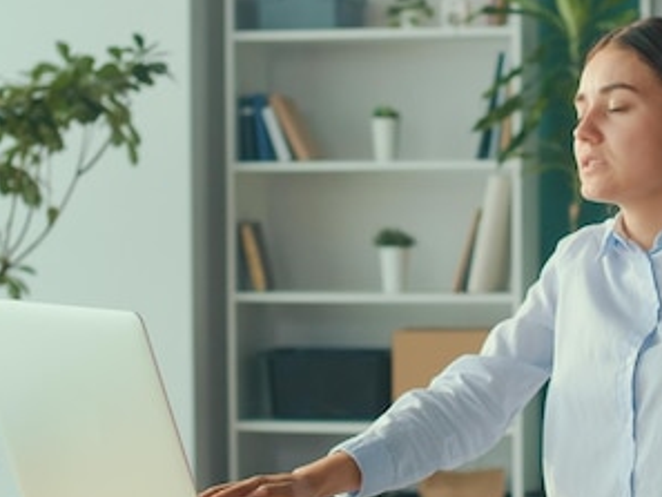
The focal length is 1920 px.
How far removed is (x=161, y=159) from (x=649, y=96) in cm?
280

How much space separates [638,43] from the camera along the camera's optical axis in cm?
261

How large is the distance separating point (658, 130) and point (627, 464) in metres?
0.46

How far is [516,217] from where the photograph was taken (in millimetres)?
5141

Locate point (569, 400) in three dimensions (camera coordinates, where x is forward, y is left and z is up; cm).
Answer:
(258, -32, -20)

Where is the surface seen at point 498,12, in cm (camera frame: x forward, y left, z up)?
(498, -43, 61)

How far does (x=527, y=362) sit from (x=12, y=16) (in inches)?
119

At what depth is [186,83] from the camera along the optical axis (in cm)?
524

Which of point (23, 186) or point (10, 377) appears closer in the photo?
point (10, 377)

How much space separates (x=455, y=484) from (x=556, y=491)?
2.72 metres

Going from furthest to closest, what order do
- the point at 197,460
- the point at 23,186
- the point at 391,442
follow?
the point at 197,460
the point at 23,186
the point at 391,442

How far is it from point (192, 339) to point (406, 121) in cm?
90

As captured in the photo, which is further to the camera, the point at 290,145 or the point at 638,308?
the point at 290,145

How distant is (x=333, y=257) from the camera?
18.4 ft

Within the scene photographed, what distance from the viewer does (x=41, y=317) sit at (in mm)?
1864

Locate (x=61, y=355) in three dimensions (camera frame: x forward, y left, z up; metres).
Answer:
(1.85, 0.26, -0.10)

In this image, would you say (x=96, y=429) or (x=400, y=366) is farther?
(x=400, y=366)

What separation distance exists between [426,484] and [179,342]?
79 cm

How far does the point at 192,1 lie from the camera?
17.3 feet

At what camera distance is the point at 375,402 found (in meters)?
5.32

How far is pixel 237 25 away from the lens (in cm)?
551

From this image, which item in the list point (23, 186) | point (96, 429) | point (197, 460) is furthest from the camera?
point (197, 460)

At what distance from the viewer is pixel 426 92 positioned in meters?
5.51
